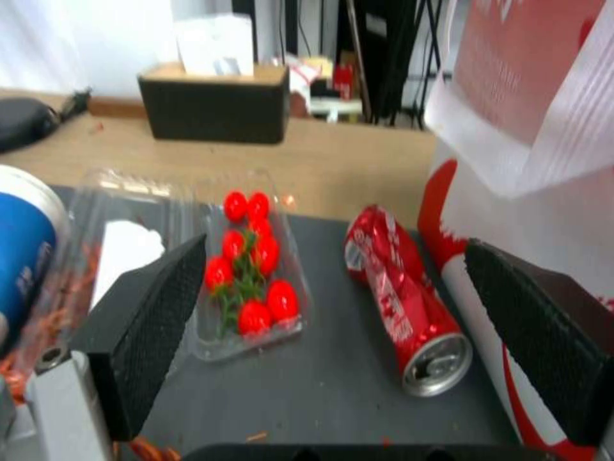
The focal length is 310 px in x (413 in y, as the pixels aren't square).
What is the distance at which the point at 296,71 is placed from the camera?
1.04 meters

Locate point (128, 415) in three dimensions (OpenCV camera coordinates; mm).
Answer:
(-42, 33, 73)

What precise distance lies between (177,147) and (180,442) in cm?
38.0

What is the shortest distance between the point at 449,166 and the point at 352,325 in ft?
0.47

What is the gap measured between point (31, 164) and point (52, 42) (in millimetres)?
249

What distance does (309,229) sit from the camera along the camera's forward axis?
1.236ft

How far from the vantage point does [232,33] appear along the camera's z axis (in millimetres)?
483

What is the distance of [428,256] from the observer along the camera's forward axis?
34.3cm

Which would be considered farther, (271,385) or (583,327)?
(271,385)

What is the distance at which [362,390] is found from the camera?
9.76 inches

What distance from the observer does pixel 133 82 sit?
0.56 metres

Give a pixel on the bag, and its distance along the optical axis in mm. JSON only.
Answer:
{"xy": [550, 210], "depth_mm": 166}

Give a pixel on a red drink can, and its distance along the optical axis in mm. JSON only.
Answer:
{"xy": [399, 295], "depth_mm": 242}

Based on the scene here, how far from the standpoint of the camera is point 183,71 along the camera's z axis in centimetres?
51.5

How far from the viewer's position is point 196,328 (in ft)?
0.83

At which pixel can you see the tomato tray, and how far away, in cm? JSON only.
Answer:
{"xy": [253, 274], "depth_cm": 29.9}

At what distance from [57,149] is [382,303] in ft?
1.81

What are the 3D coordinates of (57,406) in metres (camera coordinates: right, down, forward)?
(-0.049, 0.026, 0.061)

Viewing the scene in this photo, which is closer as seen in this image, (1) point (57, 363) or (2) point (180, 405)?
(1) point (57, 363)

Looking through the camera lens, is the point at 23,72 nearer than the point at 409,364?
No
